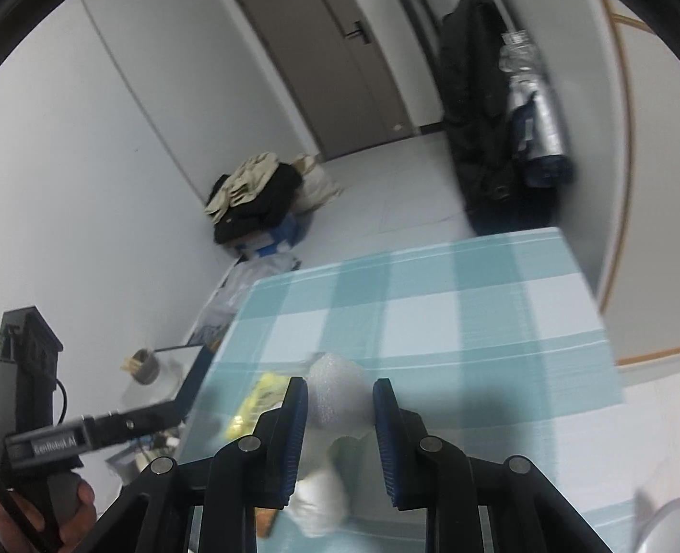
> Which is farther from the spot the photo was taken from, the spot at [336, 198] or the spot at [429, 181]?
the spot at [336, 198]
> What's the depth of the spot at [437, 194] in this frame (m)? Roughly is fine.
1.3 metres
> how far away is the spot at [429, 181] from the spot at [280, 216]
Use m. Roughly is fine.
0.8 metres
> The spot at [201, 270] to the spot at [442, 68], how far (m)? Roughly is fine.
1.2 metres
